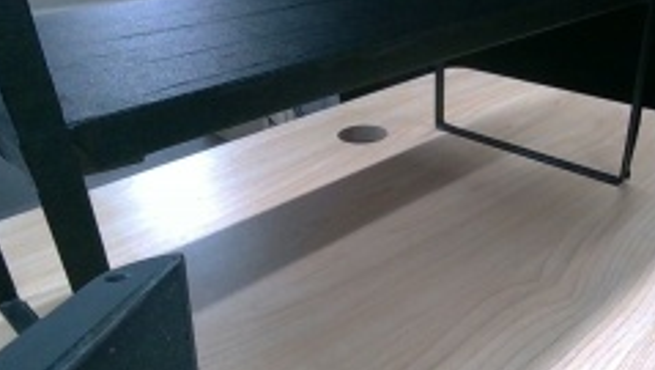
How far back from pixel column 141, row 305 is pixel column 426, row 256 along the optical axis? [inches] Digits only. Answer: 14.8
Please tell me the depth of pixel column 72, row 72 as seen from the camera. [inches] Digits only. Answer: 10.5
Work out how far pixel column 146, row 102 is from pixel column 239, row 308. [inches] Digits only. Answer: 8.6
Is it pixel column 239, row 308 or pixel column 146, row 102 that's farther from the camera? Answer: pixel column 239, row 308
